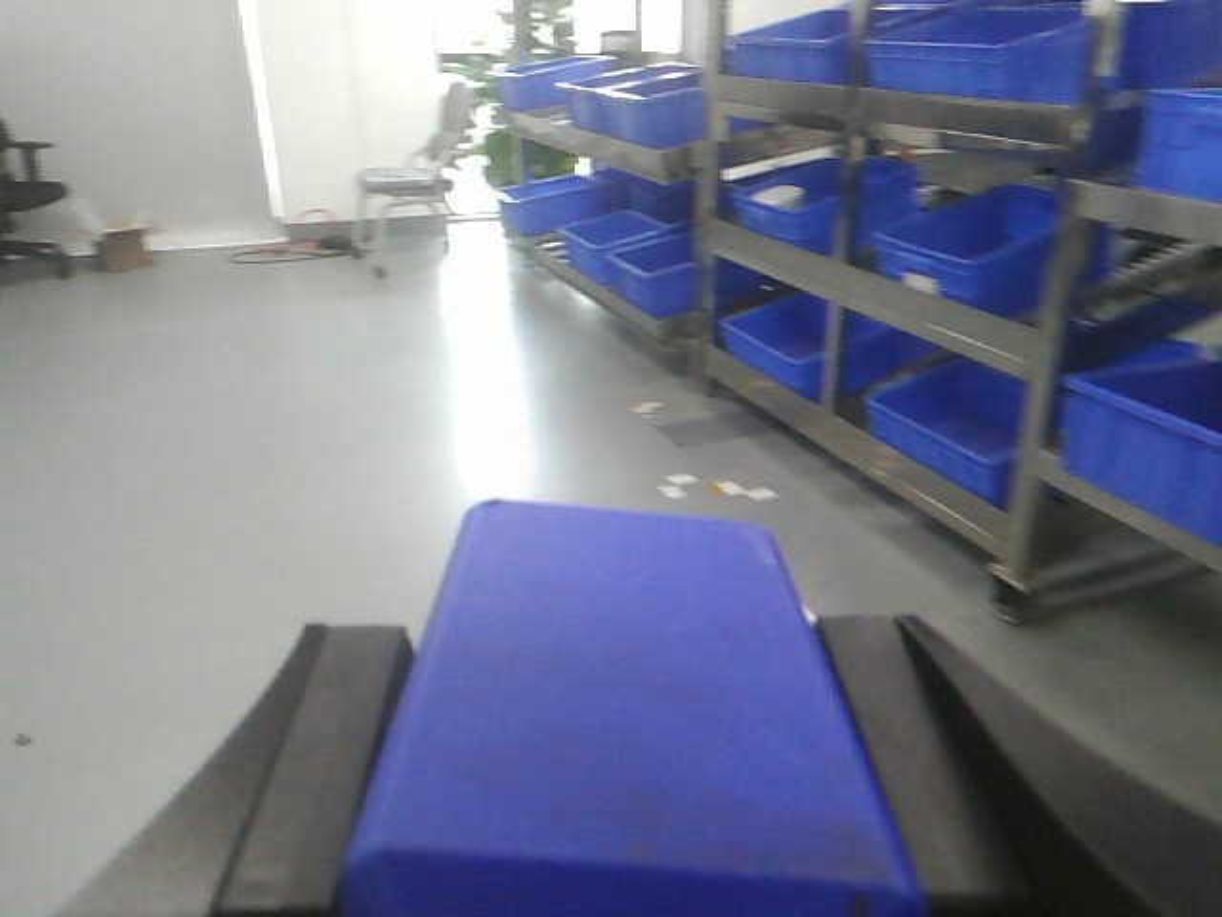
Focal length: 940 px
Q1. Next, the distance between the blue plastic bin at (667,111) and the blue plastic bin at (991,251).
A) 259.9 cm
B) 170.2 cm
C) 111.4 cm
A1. C) 111.4 cm

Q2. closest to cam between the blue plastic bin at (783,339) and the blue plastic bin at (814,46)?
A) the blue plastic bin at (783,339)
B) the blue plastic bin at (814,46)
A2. B) the blue plastic bin at (814,46)

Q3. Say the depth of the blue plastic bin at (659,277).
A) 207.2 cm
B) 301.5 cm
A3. B) 301.5 cm

